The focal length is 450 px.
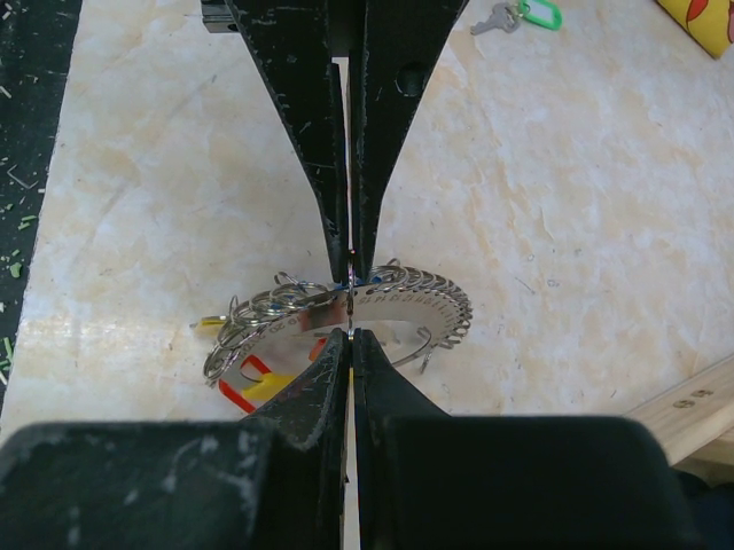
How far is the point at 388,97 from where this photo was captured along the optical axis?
0.106m

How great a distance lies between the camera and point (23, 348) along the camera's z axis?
0.647 feet

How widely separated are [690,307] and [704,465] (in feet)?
0.434

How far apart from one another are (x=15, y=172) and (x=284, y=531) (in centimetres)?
26.4

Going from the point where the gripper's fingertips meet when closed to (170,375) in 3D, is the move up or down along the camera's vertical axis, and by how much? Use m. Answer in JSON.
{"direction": "down", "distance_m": 0.027}

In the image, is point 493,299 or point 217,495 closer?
point 217,495

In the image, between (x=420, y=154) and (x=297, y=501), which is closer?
(x=297, y=501)

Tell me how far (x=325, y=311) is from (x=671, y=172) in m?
0.387

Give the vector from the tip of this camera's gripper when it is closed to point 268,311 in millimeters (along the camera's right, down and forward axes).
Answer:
(-30, -9, 6)

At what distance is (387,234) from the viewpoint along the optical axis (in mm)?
278

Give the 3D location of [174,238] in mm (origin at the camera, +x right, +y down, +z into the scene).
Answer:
(-99, -21, 231)

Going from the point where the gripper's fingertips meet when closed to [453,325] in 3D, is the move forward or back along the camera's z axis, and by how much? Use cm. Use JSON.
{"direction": "forward", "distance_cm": 7.3}

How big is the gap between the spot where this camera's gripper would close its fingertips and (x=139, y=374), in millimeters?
125

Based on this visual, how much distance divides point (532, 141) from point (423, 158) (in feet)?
0.331

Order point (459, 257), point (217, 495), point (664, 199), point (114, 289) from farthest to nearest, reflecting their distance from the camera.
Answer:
1. point (664, 199)
2. point (459, 257)
3. point (114, 289)
4. point (217, 495)

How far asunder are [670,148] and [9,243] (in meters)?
0.499

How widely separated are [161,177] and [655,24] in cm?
48.4

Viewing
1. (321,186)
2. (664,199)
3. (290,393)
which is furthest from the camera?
(664,199)

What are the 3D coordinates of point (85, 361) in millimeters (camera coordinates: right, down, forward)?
(-130, 38, 205)

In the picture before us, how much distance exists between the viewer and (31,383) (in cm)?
19.6

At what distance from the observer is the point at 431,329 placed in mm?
218

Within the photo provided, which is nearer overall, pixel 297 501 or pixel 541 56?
pixel 297 501

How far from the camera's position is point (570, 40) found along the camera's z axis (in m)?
0.383

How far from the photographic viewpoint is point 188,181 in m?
0.239

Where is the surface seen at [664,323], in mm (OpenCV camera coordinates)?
(237, 36, 354)

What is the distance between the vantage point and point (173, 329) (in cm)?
22.2

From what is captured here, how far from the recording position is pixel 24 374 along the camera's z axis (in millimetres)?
196
